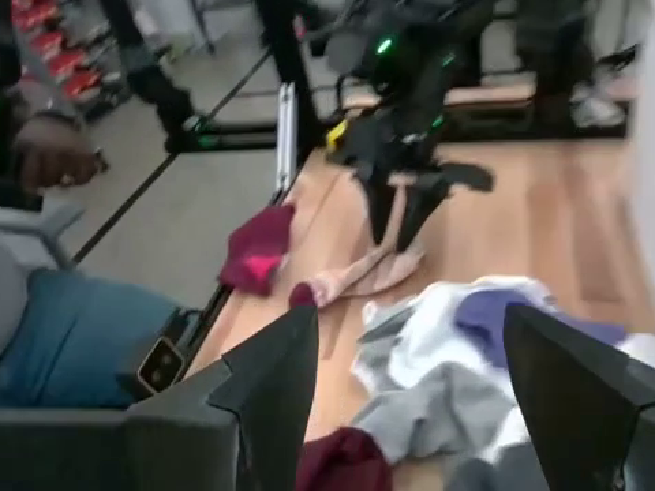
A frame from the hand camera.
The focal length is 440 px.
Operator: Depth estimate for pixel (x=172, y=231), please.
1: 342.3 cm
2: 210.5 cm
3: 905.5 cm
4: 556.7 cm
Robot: 2
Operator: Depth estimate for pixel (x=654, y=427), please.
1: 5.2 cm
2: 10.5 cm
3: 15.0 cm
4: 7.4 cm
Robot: 1
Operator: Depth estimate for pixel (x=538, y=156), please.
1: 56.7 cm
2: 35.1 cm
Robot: 1
